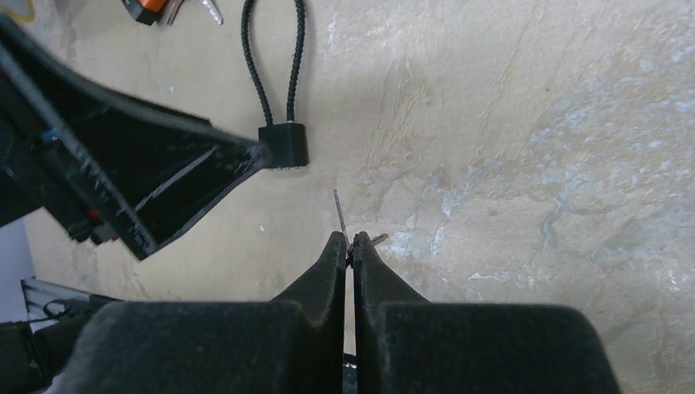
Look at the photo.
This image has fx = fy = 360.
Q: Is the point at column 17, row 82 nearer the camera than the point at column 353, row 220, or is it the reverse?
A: point at column 17, row 82
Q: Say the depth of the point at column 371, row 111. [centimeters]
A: 23.0
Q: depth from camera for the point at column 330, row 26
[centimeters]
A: 23.6
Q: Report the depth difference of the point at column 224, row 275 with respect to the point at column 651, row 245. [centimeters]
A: 17.1
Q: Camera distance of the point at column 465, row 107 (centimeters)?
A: 20.0
